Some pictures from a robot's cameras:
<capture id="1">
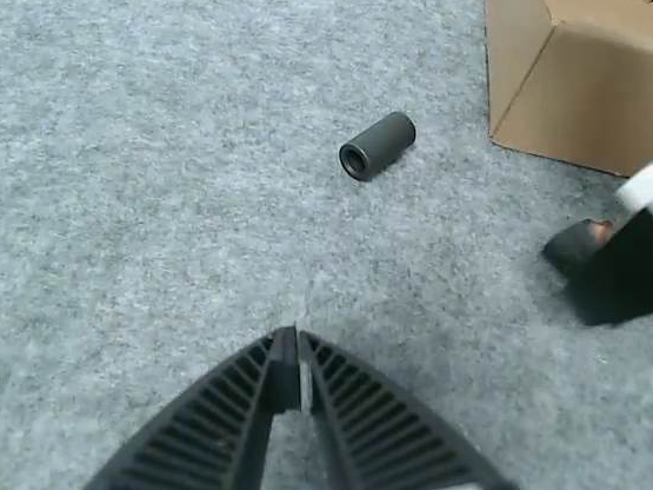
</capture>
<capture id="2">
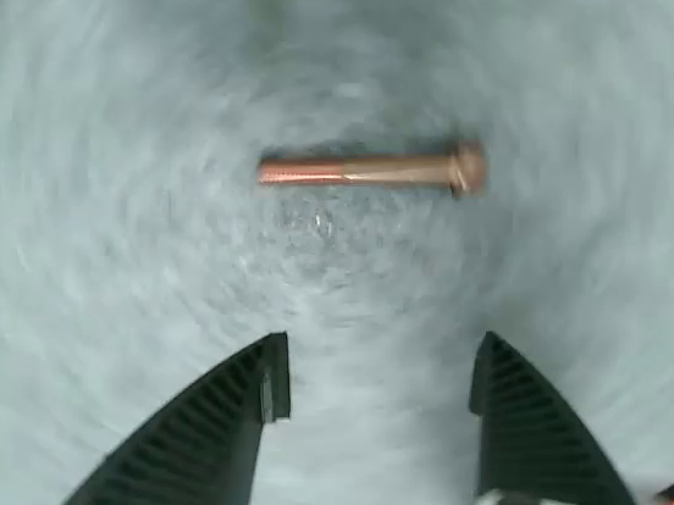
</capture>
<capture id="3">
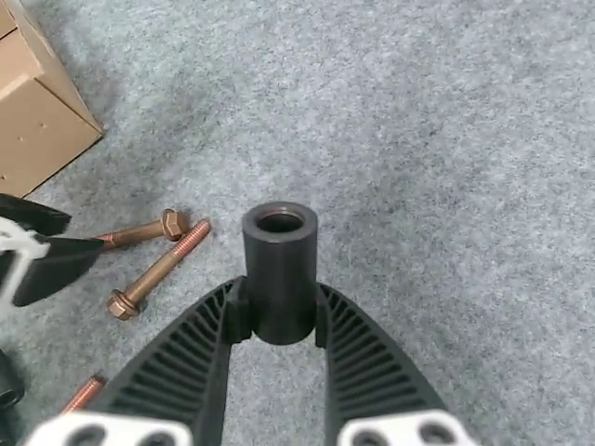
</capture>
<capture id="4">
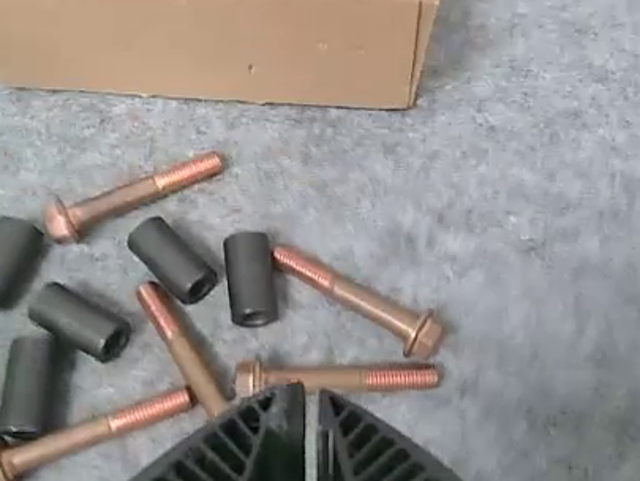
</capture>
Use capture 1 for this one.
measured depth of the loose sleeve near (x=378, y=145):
190 millimetres.
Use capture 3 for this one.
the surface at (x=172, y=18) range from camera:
342 millimetres.
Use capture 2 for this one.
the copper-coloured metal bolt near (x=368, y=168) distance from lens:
162 millimetres.
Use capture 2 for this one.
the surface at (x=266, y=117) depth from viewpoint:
154 millimetres.
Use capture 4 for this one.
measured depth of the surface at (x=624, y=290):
279 millimetres.
